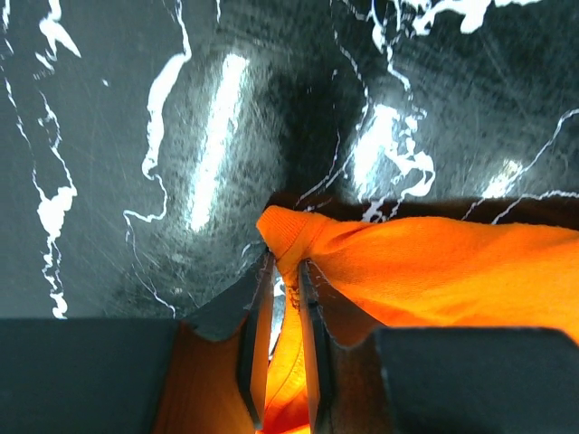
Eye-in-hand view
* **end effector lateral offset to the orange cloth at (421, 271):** Right 5.6 centimeters.
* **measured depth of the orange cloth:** 14.6 centimeters.
